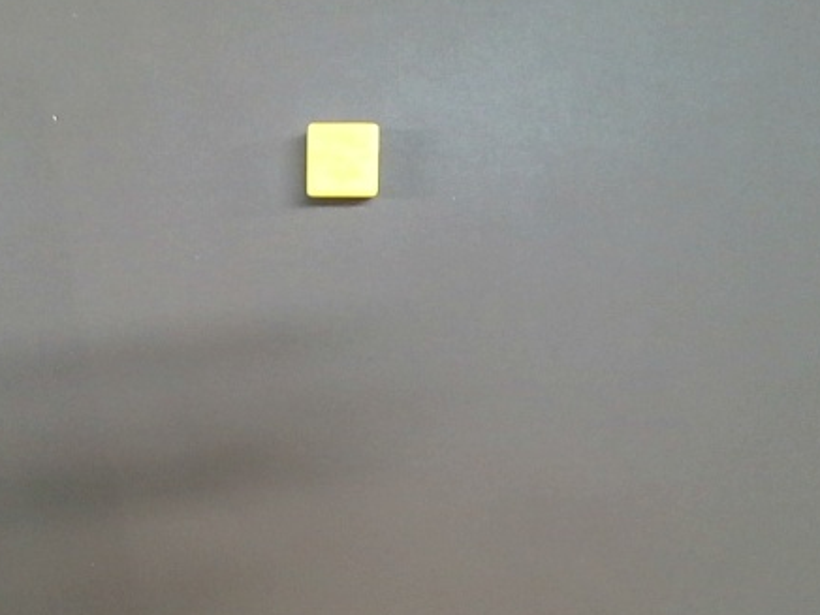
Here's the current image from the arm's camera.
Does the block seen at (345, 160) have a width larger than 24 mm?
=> Yes
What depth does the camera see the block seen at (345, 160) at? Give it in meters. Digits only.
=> 0.511
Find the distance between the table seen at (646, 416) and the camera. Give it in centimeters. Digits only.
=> 59.5
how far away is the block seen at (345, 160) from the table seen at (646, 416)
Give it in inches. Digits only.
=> 12.6
